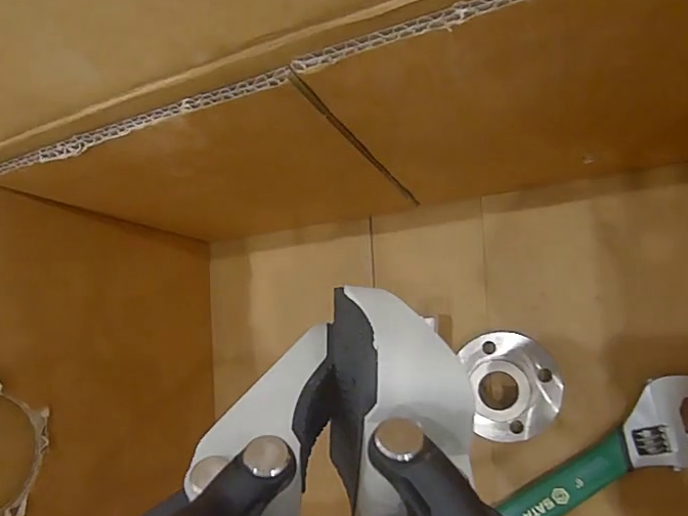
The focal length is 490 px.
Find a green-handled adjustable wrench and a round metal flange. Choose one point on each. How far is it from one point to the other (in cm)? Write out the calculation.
Green-handled adjustable wrench: at (655, 436), depth ~ 22.3 cm
Round metal flange: at (514, 377), depth ~ 24.5 cm
Offset across the image ~ 6.6 cm
Depth offset = 24.5 - 22.3 = 2.2 cm
Straight-line distance = sqrt(offset across the image**2 + depth offset**2) = sqrt(6.6**2 + 2.2**2) = 7.0 cm
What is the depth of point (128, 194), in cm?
22.5
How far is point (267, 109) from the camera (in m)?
0.16
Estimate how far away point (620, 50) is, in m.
0.13
